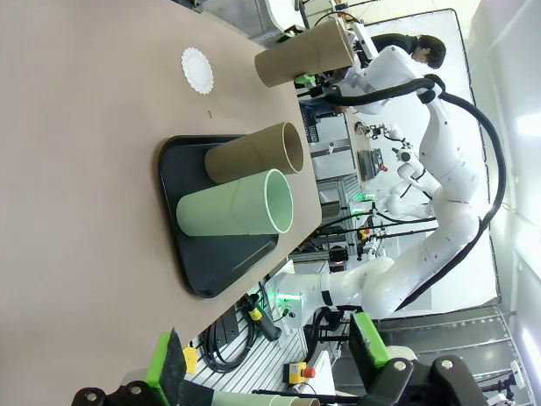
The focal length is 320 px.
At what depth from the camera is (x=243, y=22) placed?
1887 mm

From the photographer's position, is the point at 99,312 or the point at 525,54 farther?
the point at 525,54

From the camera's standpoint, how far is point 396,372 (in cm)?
9.7

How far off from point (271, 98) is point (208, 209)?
513 millimetres

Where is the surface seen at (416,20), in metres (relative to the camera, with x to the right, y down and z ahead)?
(1.246, -1.567, 2.216)

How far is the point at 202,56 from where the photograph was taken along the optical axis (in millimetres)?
568

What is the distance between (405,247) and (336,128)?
3.399ft

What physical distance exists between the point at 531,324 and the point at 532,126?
204.0cm

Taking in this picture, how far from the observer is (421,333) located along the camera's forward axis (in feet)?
11.064

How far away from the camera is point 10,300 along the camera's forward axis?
0.221 m

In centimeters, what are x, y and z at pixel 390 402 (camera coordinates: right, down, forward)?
(3.9, 6.4, 8.4)

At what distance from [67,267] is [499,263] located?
4.166m

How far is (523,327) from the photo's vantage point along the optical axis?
8.321ft

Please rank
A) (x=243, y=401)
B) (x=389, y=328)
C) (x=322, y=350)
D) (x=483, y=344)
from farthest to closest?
(x=389, y=328), (x=483, y=344), (x=322, y=350), (x=243, y=401)

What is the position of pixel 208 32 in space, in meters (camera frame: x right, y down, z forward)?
(-0.130, -0.358, 0.593)

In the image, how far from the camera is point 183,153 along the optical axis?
1.612ft

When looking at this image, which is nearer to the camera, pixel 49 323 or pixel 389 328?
pixel 49 323

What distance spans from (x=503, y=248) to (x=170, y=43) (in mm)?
3968

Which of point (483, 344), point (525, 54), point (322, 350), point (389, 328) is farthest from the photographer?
point (389, 328)

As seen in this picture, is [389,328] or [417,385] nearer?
[417,385]

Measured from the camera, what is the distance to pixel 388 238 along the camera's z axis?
2.276 meters

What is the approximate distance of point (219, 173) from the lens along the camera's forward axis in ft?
1.758

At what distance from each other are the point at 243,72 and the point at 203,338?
2.051 feet
